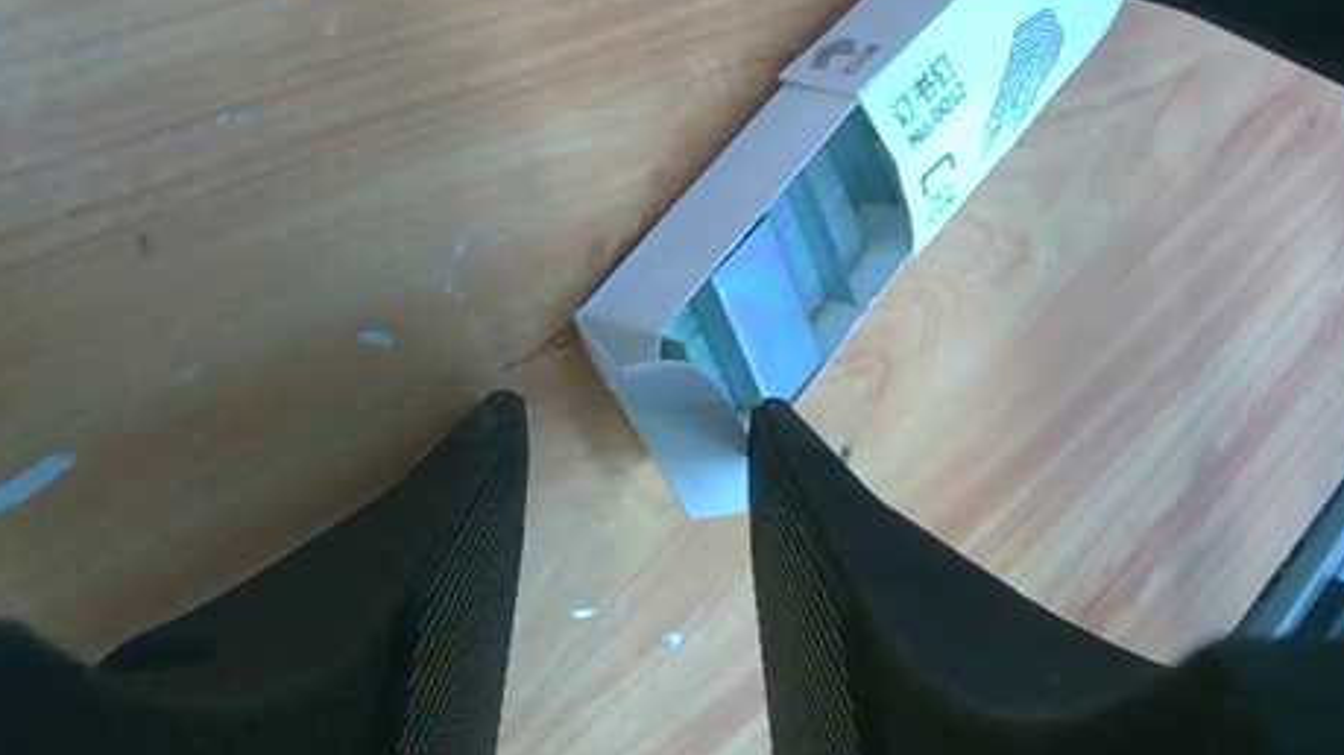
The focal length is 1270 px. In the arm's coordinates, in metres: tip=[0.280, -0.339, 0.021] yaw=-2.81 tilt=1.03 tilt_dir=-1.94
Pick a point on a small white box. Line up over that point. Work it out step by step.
Small white box: pixel (721, 317)
Going straight down, the gripper lands at: (608, 409)
Offset right in the image ≈ 0.015 m
Offset up in the image ≈ 0.011 m
Image right, in the arm's axes = (cos(yaw), sin(yaw)) = (cos(-2.81), sin(-2.81)) = (-0.946, -0.326)
Image up, in the arm's axes = (-sin(yaw), cos(yaw)) = (0.326, -0.946)
Move = offset right × image right + offset up × image up = 0.015 × (-0.946, -0.326) + 0.011 × (0.326, -0.946) = (-0.011, -0.015) m
Target = tip + move = (0.280, -0.339) + (-0.011, -0.015) = (0.269, -0.354) m
Length of the move = √((-0.011)² + (-0.015)²) = 0.019 m
Lined up before the move (within 0.02 m)? 0.019 < 0.02, so yes
